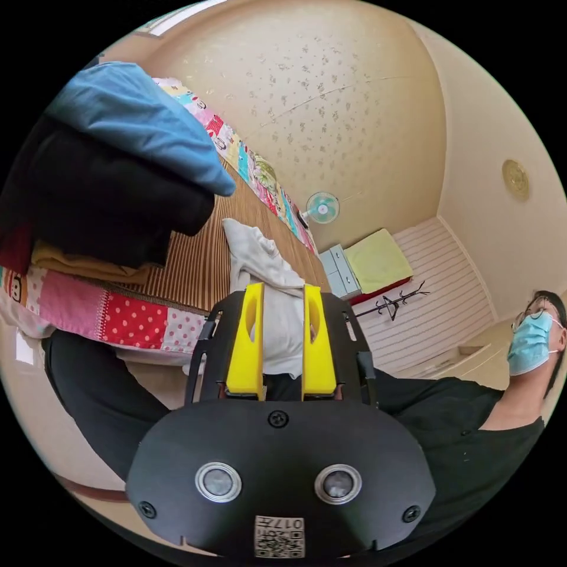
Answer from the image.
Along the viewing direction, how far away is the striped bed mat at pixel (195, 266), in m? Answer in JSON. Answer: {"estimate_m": 0.50}
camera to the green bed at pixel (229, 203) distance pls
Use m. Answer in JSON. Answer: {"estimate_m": null}
